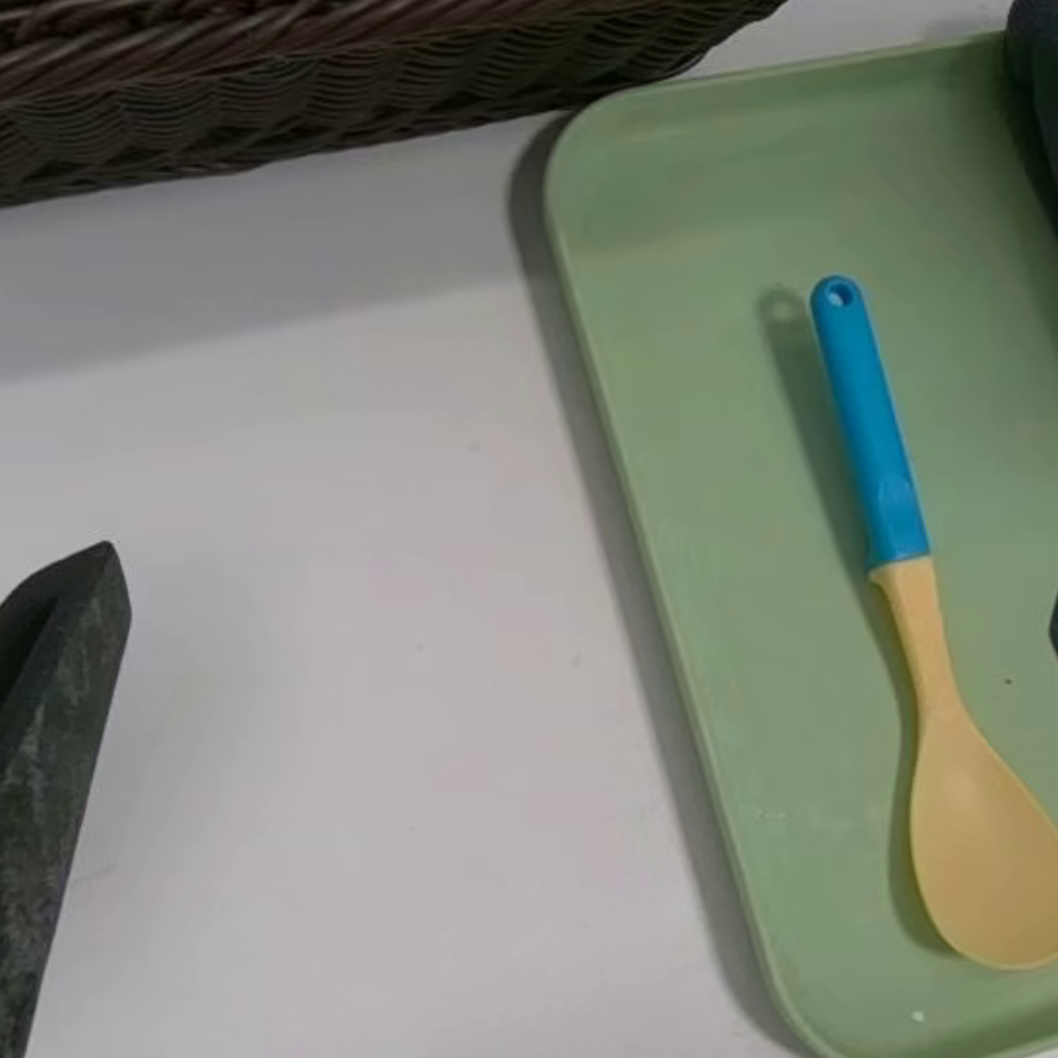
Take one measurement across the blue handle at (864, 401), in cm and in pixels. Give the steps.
Real size ≈ 7.7 cm
Opposite edges: (837, 278), (900, 560)
Size in pixels = √((900 - 837)² + (560 - 278)²) = 289 px
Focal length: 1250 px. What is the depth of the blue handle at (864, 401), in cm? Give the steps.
Depth = focal length × real size / size in pixels = 1250 × 7.7 / 289 = 33.3 cm
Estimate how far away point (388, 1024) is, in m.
0.291
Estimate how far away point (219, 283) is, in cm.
33.0
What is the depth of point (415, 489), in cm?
32.2
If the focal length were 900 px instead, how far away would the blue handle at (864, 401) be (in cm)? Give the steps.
Depth = focal length × real size / size in pixels = 900 × 7.7 / 289 = 24.0 cm
